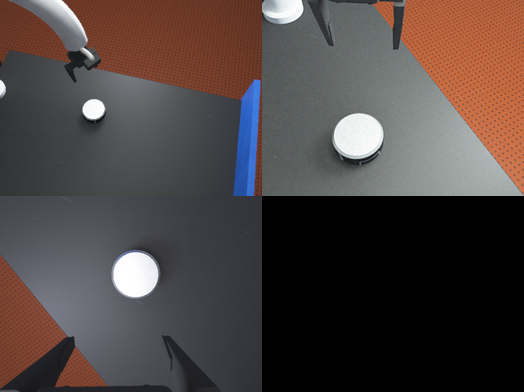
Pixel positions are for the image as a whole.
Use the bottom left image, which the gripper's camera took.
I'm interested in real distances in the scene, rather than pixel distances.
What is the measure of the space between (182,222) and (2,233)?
0.329 meters

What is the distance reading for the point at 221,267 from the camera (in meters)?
0.350

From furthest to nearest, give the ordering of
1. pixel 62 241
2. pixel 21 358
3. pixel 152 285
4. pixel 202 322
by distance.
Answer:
pixel 21 358 > pixel 202 322 > pixel 62 241 > pixel 152 285

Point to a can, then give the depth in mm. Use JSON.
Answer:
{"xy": [135, 274], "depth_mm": 321}

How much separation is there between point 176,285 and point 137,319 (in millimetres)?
102

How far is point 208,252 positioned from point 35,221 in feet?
1.056

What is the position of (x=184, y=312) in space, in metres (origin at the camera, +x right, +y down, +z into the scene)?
(0.105, 0.037, 0.370)

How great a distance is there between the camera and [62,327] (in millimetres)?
382

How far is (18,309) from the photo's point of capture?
1237 millimetres

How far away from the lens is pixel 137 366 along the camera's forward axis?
0.397 m

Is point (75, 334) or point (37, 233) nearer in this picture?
point (37, 233)

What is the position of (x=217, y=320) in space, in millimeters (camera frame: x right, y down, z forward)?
(172, 52, 372)

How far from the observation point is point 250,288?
357 mm

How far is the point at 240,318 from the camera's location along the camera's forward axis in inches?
14.57

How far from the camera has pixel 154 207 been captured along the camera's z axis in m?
0.331

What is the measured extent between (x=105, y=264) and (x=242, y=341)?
1.028ft

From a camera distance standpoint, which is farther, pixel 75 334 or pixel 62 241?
pixel 75 334

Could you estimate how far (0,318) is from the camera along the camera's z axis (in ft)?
4.110
